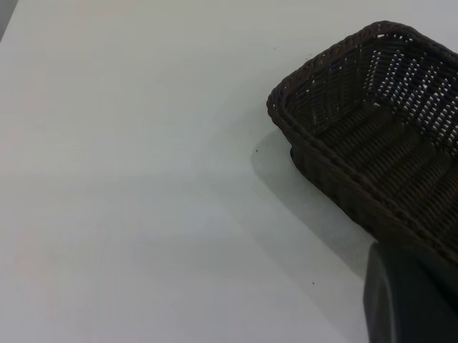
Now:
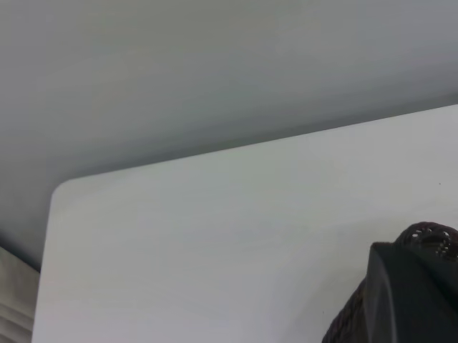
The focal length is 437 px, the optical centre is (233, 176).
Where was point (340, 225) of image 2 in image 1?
[305, 49]
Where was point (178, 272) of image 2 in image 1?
[140, 60]
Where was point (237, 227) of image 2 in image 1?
[205, 36]
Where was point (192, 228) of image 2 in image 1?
[161, 29]
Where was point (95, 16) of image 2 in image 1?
out of view
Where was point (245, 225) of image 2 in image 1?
[213, 35]
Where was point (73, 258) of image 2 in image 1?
[35, 32]
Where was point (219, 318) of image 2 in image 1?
[173, 99]
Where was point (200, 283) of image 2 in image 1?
[160, 71]
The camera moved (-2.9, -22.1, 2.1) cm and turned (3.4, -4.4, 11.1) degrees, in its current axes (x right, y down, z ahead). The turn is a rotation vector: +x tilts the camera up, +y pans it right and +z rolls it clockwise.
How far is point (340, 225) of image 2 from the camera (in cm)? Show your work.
Match in image 1: (305, 49)
Lens distortion: small
Without the rotation = (305, 49) rotated by (-3.4, 4.4, -11.1) degrees = (315, 60)
Shift in y = 60 − 225 = -165 px
Pixels from centre = 60 − 176 = -116 px
Depth = (focal length × move down − pixels from centre × move ahead) ÷ shift = (437 × (-22.1) − (-116) × 2.1) ÷ (-165) = (-9657.7 − (-243.6)) ÷ (-165) = -9414.1 ÷ (-165) = 57.1 cm
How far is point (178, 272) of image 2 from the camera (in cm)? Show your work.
Match in image 1: (140, 60)
Lens distortion: small
Without the rotation = (140, 60) rotated by (-3.4, 4.4, -11.1) degrees = (158, 105)
Shift in y = 105 − 272 = -167 px
Pixels from centre = 105 − 176 = -71 px
Depth = (focal length × move down − pixels from centre × move ahead) ÷ shift = (437 × (-22.1) − (-71) × 2.1) ÷ (-167) = (-9657.7 − (-149.1)) ÷ (-167) = -9508.6 ÷ (-167) = 56.9 cm
